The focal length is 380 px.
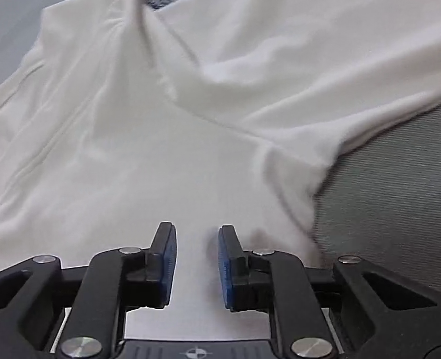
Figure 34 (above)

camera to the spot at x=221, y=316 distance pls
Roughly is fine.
0.19 m.

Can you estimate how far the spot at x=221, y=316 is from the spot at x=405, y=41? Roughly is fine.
Roughly 0.18 m in a straight line.

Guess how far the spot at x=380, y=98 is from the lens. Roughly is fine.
Somewhere near 0.19 m.

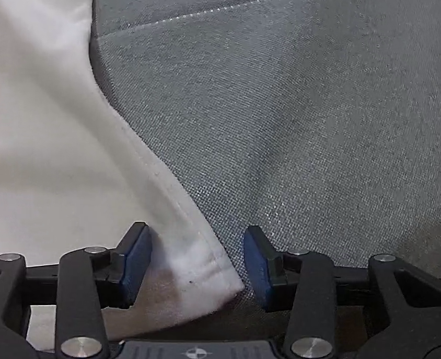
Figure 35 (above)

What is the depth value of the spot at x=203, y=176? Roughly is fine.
I'd estimate 0.18 m.

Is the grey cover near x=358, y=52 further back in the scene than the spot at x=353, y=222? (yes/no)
yes

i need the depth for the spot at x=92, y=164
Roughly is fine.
Approximately 0.18 m.

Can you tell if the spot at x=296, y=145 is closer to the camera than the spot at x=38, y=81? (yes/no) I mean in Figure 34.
yes

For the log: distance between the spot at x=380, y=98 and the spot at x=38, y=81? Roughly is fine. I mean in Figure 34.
Just about 0.25 m.

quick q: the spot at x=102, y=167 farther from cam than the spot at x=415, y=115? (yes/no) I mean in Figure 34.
yes

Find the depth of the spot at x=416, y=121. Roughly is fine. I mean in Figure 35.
That's 0.19 m.

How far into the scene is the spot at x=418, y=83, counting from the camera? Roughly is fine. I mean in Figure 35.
It's roughly 0.20 m from the lens.

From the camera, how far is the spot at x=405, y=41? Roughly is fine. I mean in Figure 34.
The camera is 0.20 m from the spot at x=405, y=41.

